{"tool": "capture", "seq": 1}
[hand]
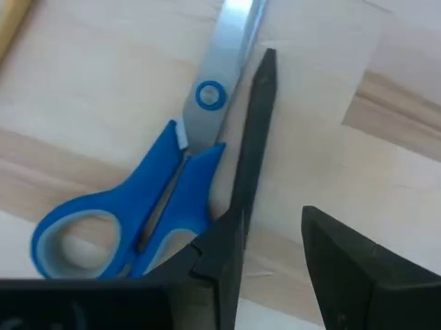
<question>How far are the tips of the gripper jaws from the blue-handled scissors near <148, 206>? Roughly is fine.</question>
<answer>5cm</answer>
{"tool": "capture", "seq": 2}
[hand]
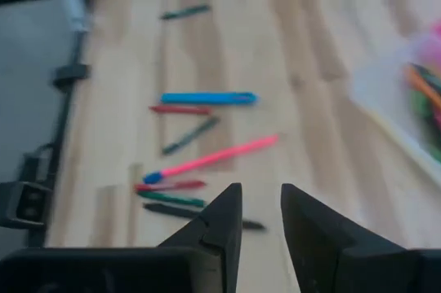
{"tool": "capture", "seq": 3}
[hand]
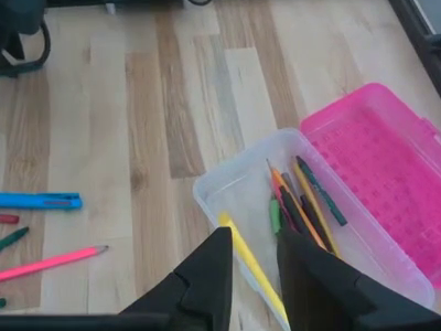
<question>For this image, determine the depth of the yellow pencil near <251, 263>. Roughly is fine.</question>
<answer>34cm</answer>
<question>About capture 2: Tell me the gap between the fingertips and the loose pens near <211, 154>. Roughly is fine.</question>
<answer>23cm</answer>
